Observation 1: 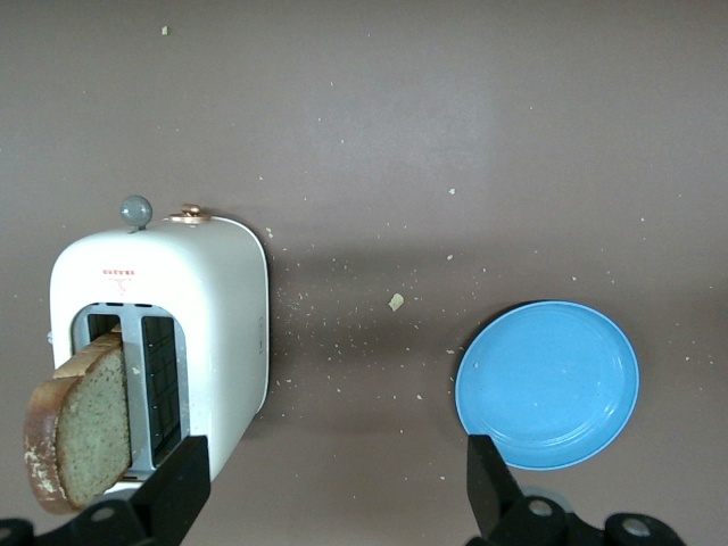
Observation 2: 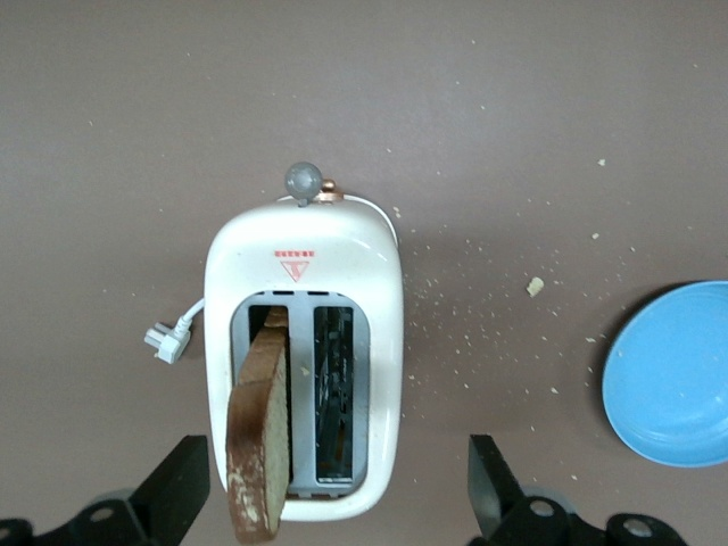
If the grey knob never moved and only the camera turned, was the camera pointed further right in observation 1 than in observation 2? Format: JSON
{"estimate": "yes"}
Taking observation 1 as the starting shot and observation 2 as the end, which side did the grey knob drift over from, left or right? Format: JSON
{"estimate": "left"}
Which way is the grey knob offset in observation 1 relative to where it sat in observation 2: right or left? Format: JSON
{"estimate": "left"}
